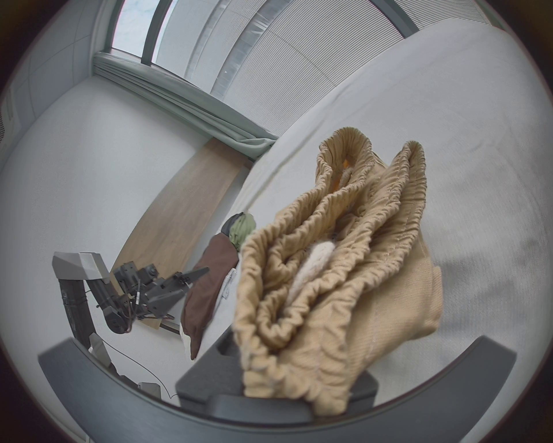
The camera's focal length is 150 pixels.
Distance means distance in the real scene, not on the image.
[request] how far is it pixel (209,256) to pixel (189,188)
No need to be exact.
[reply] 703 mm
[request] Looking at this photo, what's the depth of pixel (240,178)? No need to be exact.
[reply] 1249 mm
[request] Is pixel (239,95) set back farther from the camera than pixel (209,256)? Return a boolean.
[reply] true
